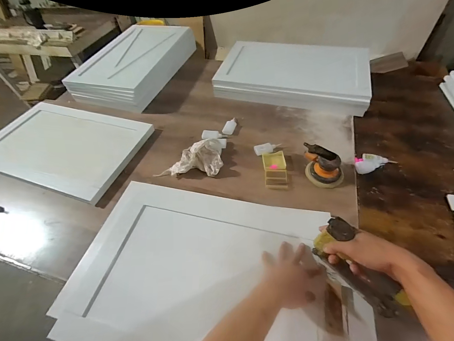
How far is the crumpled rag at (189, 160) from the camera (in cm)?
82.5
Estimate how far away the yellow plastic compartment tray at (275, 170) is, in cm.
78.4
